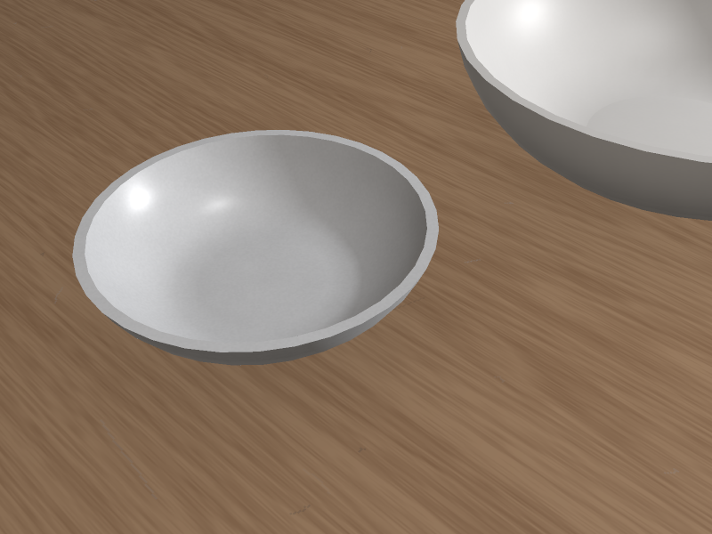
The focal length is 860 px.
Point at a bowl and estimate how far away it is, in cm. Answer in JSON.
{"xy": [256, 246], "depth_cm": 24.8}
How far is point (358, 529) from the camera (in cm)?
18.0
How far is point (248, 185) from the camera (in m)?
0.26
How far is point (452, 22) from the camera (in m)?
0.37
